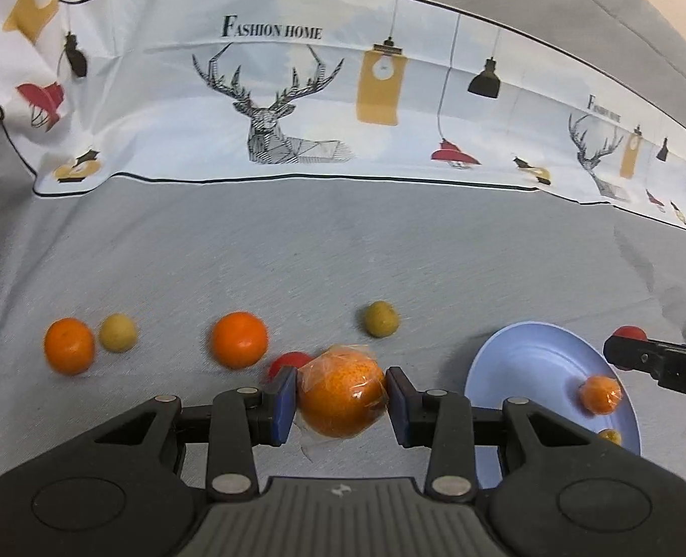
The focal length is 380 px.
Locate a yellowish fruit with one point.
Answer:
(611,435)

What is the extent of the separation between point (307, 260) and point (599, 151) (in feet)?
2.245

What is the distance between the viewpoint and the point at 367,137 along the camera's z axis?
1.562 feet

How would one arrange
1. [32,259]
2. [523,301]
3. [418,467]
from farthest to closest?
[523,301], [32,259], [418,467]

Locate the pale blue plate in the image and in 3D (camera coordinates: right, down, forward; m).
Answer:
(515, 366), at (0.150, 0.076, 0.296)

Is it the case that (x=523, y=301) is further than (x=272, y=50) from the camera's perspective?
No

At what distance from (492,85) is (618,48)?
33.6cm

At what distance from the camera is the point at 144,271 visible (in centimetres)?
27.8

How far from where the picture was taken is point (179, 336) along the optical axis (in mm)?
254

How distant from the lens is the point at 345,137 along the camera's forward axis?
465mm

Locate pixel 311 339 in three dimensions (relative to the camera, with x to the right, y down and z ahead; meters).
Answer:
(-0.024, 0.047, 0.282)

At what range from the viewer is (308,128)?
458 mm

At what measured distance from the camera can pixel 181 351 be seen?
24.8 centimetres

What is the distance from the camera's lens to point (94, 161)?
35.2cm

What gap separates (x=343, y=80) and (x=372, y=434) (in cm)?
43.8

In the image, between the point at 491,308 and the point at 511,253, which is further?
the point at 511,253

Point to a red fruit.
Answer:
(287, 361)

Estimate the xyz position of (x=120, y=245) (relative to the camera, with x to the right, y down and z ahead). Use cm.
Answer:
(-19.3, -3.0, 28.4)

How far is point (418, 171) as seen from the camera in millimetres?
454

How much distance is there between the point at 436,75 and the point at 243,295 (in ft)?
1.389

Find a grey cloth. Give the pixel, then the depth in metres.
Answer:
(304, 250), 0.334 metres
